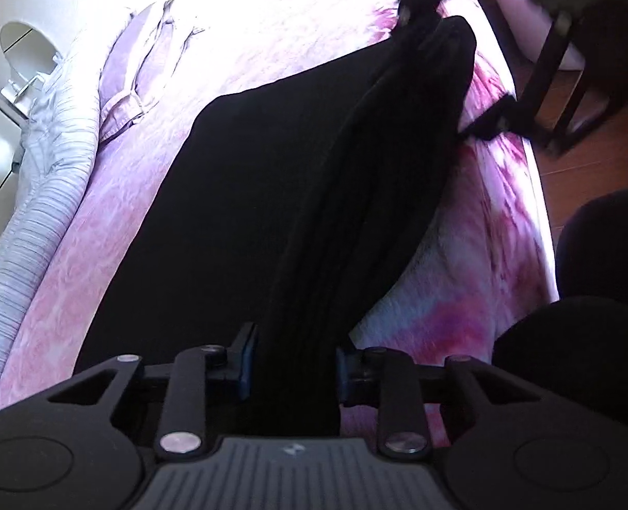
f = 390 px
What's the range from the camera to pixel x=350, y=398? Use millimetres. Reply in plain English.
Looks like 103 mm.

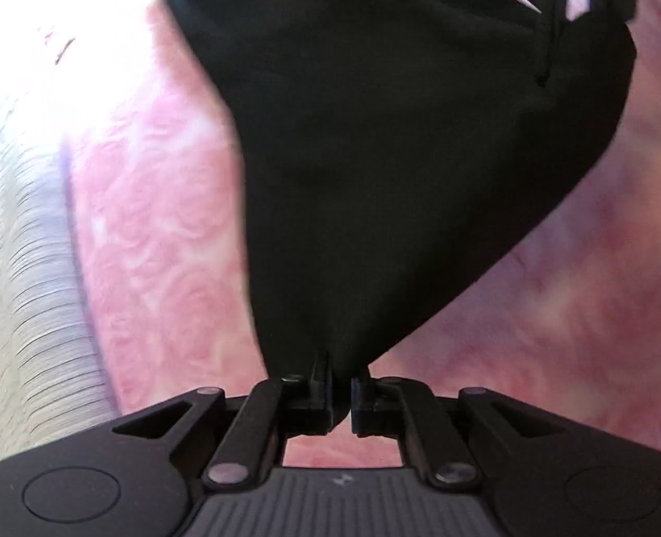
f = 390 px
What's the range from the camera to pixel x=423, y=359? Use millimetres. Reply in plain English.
Looks like 255 mm.

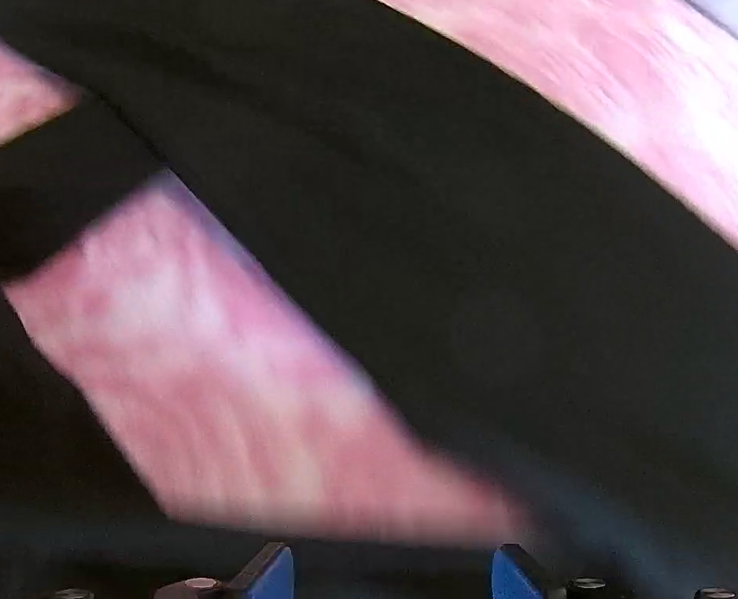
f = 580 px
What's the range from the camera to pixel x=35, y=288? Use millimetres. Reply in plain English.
Looks like 253 mm.

